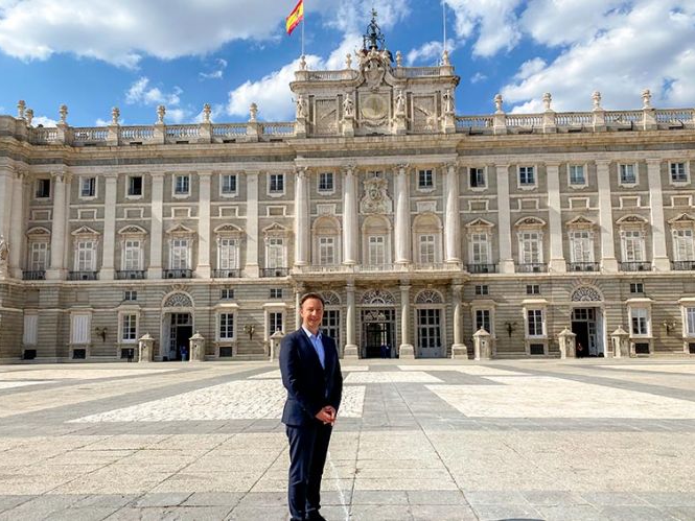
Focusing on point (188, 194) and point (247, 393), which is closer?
point (247, 393)

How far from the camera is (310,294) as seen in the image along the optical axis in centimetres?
498

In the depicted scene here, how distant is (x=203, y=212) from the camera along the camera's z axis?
42.7m

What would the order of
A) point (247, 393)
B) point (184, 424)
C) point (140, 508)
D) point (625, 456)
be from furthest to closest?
1. point (247, 393)
2. point (184, 424)
3. point (625, 456)
4. point (140, 508)

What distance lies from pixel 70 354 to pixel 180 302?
25.9ft

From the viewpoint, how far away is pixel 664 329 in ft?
130

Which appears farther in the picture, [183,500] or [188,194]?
[188,194]

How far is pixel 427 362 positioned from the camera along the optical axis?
3404 cm

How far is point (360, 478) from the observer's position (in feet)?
19.8

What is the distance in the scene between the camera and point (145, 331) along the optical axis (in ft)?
136

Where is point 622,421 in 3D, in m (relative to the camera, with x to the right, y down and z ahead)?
(4.14, 2.43, 9.57)

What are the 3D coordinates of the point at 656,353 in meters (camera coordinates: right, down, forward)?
(19.26, 5.79, 39.56)

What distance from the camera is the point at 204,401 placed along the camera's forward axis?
43.2 ft

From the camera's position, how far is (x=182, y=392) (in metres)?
15.7

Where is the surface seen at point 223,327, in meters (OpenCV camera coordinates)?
(-8.21, 4.41, 41.47)

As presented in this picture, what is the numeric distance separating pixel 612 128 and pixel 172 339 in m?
32.3

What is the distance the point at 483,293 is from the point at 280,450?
34.8 meters

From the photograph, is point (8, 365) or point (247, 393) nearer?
point (247, 393)

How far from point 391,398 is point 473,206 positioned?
30.0 meters

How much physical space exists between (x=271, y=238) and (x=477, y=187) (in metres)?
14.2

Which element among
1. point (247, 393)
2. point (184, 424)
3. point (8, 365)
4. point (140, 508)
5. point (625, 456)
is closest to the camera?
point (140, 508)

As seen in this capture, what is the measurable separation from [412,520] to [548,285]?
38123 mm

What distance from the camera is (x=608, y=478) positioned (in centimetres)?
595
